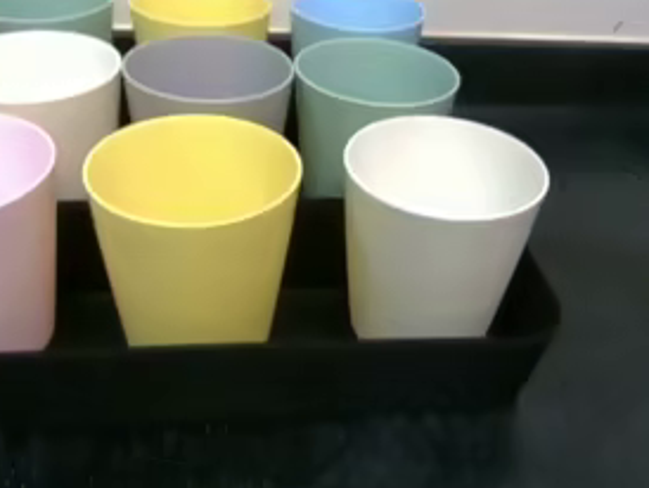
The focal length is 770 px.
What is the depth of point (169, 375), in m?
0.265
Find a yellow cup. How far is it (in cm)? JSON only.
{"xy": [193, 176], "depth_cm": 29.8}
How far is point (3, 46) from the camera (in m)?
0.357
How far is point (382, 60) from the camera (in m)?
0.379
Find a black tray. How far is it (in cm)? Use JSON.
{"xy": [316, 375], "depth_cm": 27.3}
